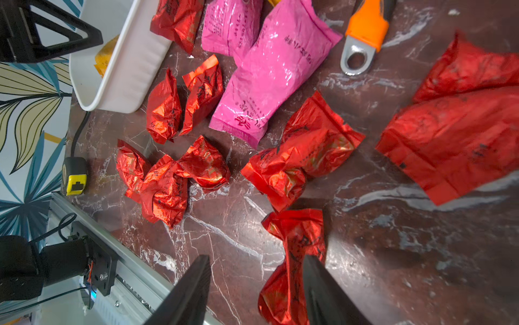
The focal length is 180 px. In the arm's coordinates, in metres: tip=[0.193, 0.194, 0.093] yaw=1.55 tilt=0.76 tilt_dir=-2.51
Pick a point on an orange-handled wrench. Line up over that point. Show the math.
Orange-handled wrench: at (368, 25)
Where the gripper would land: (290, 237)
Gap right in the image ≈ 0.060 m
Gap up in the image ≈ 0.150 m
Image right, in the arm's axes = (cos(yaw), sin(yaw)) = (cos(1.55), sin(1.55)) = (0.021, 1.000)
Image up, in the arm's axes = (-sin(yaw), cos(yaw)) = (-1.000, 0.021)
Move = gap right * image right + gap up * image up = 0.060 * (0.021, 1.000) + 0.150 * (-1.000, 0.021) = (-0.149, 0.063) m
Goal = tip + move = (0.193, 0.194) + (-0.149, 0.063) = (0.044, 0.257) m
Distance to move = sqrt((-0.149)^2 + 0.063^2) = 0.162 m
Lined up to begin with (within 0.02 m)? 0.162 >= 0.02, so no
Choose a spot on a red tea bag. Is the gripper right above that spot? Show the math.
Red tea bag: at (165, 109)
Where the gripper would land: (290, 237)
Gap right in the image ≈ -0.166 m
Gap up in the image ≈ 0.127 m
Image right, in the arm's axes = (cos(yaw), sin(yaw)) = (cos(1.55), sin(1.55)) = (0.021, 1.000)
Image up, in the arm's axes = (-sin(yaw), cos(yaw)) = (-1.000, 0.021)
Move = gap right * image right + gap up * image up = -0.166 * (0.021, 1.000) + 0.127 * (-1.000, 0.021) = (-0.130, -0.163) m
Goal = tip + move = (0.193, 0.194) + (-0.130, -0.163) = (0.063, 0.031) m
Distance to move = sqrt((-0.130)^2 + (-0.163)^2) = 0.208 m
Lined up (within 0.02 m)? 0.208 >= 0.02, so no
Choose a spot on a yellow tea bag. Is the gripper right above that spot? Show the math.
Yellow tea bag: at (103, 57)
Where the gripper would land: (290, 237)
Gap right in the image ≈ -0.290 m
Gap up in the image ≈ 0.218 m
Image right, in the arm's axes = (cos(yaw), sin(yaw)) = (cos(1.55), sin(1.55)) = (0.021, 1.000)
Image up, in the arm's axes = (-sin(yaw), cos(yaw)) = (-1.000, 0.021)
Move = gap right * image right + gap up * image up = -0.290 * (0.021, 1.000) + 0.218 * (-1.000, 0.021) = (-0.224, -0.285) m
Goal = tip + move = (0.193, 0.194) + (-0.224, -0.285) = (-0.031, -0.091) m
Distance to move = sqrt((-0.224)^2 + (-0.285)^2) = 0.362 m
Lined up (within 0.02 m)? 0.362 >= 0.02, so no
